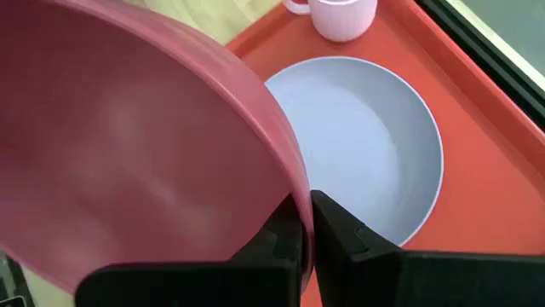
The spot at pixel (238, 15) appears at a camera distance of 44.5 cm.
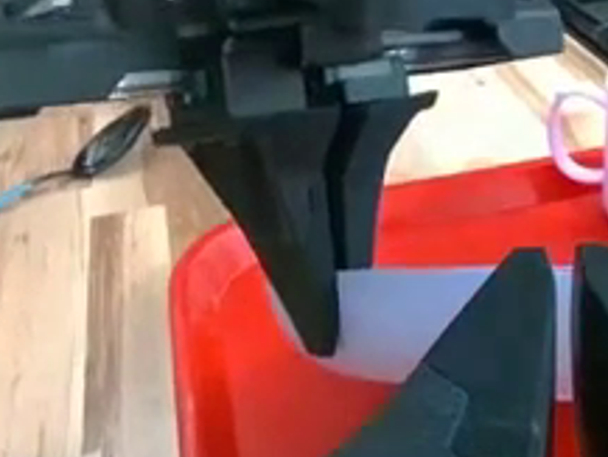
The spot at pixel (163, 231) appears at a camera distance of 58.2 cm.
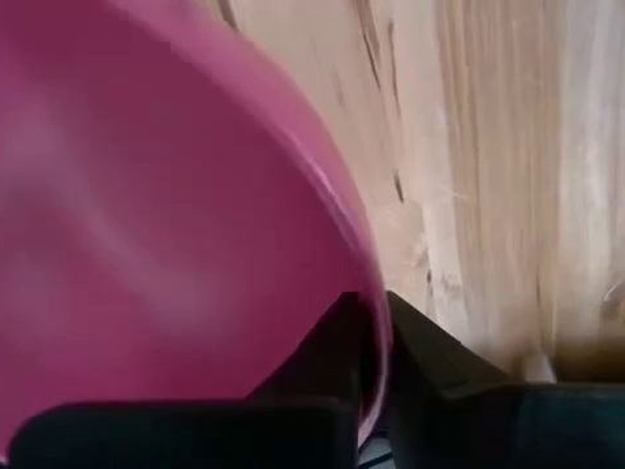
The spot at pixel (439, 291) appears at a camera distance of 15.7 cm.
